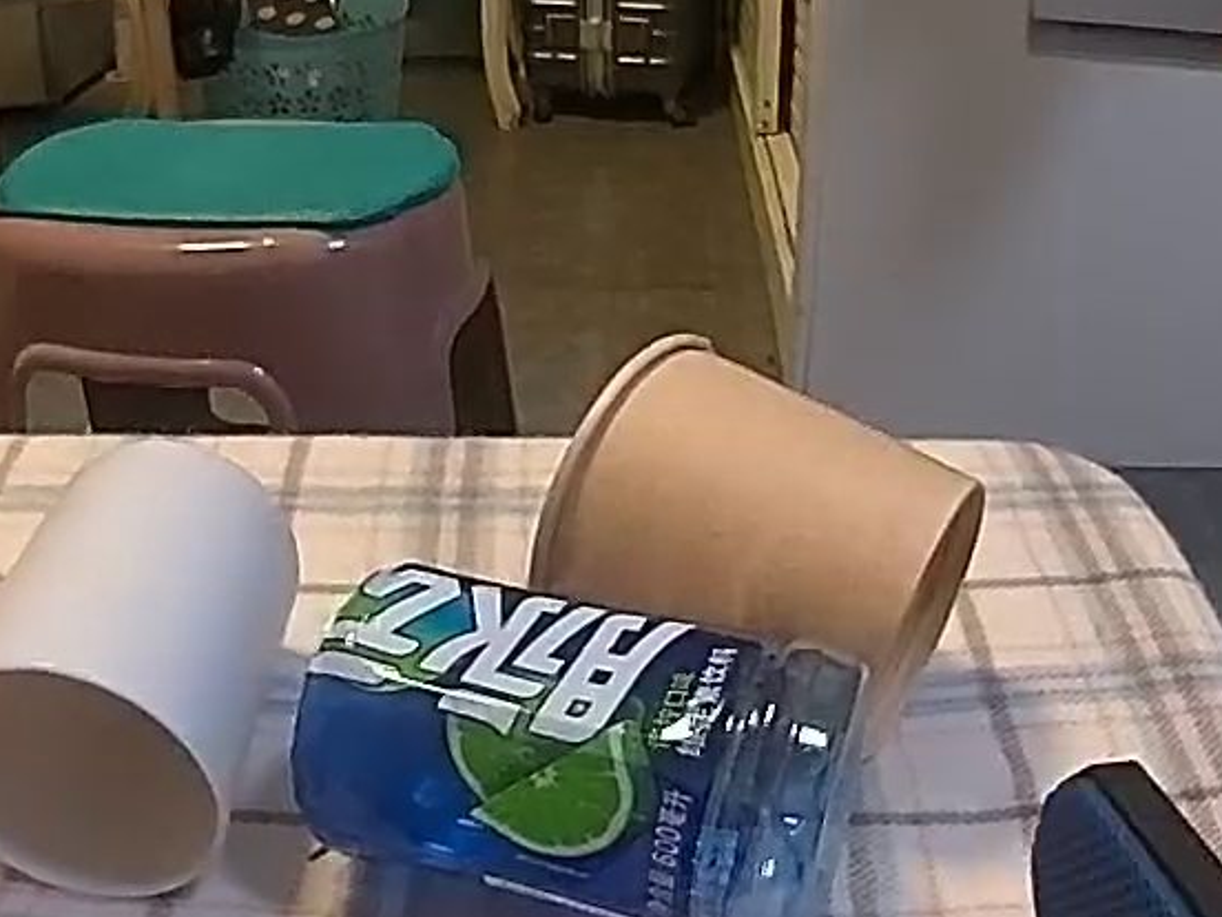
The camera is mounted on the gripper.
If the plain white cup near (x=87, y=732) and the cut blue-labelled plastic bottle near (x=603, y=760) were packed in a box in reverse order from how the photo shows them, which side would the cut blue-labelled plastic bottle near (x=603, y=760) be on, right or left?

left

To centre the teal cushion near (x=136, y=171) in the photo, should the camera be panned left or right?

left

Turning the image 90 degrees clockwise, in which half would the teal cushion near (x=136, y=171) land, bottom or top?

top

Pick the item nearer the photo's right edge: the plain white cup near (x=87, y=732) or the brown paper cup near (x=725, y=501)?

the brown paper cup

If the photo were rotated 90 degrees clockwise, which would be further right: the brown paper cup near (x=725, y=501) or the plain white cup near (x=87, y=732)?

the brown paper cup

